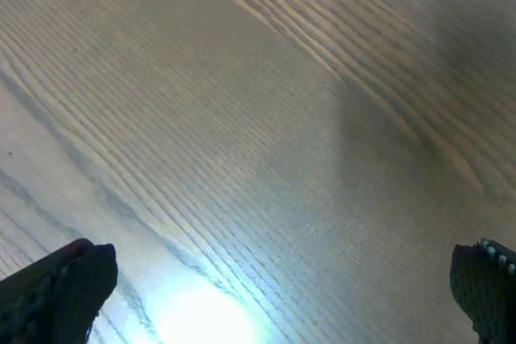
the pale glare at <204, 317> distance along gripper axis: 133 mm
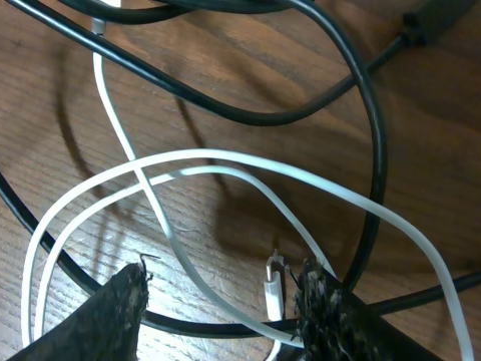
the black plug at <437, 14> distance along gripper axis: 75 mm
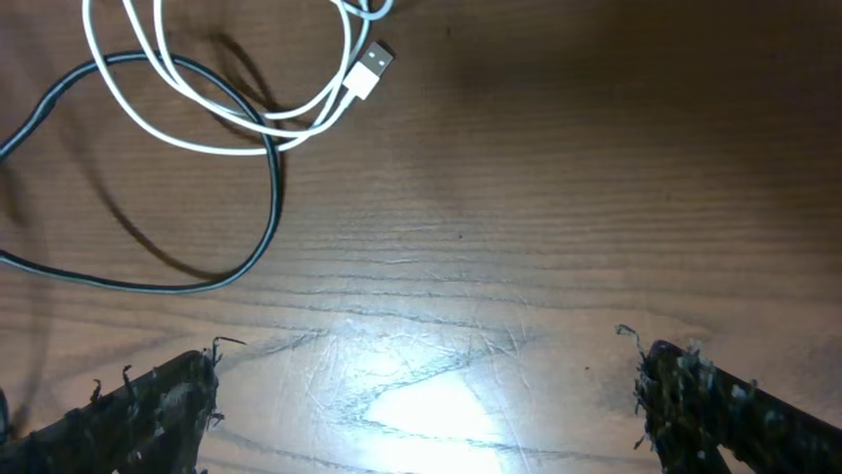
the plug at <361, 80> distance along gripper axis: 151 mm
